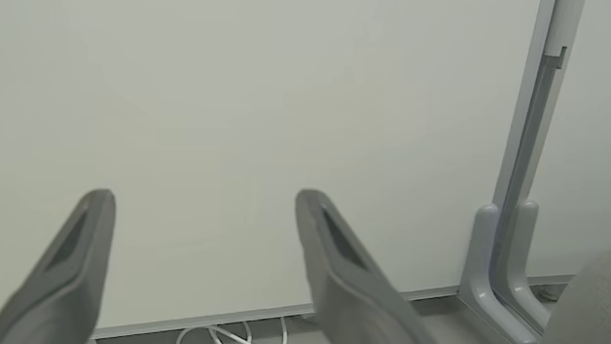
Depth to point (351, 95), please. I need it in mm.

about 702 mm

Which sits further from the lens, point (18, 156) or point (462, 58)?

point (462, 58)

depth from camera for point (49, 199)
I need it in mm.

about 606 mm

i need the depth for point (459, 157)
I need it in mm.

about 810 mm

Tell me how far into the scene point (342, 138) sits, measured from the camera. I need it in mm.

about 725 mm

Work out how far point (483, 46) is from the camera's viewpoint. I need it in mm.

about 745 mm

Kindly provide the distance between point (342, 138) and point (462, 58). I need it in mm.

about 208 mm

